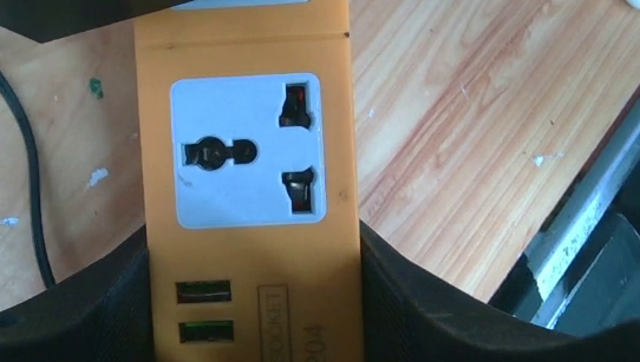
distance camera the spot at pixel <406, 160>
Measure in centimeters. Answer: Approximately 18.4 cm.
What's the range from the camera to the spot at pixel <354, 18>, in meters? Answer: That's 0.172 m.
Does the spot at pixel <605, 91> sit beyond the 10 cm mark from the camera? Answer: yep
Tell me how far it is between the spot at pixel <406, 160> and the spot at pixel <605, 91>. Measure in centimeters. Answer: Roughly 10.0 cm.
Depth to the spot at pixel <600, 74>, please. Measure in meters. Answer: Its depth is about 0.221 m.
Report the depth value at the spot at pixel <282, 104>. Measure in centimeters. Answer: Depth: 11.2 cm.
